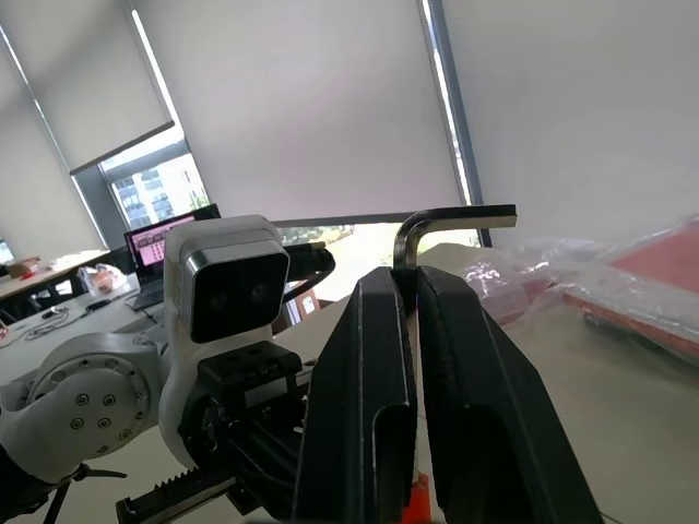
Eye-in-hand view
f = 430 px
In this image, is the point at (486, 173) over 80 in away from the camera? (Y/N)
N

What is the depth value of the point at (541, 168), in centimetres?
79.5 cm, roughly.

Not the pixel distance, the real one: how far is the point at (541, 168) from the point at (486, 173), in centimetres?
It's about 11.9 cm.

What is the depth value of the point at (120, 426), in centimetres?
I'd estimate 21.9 cm.

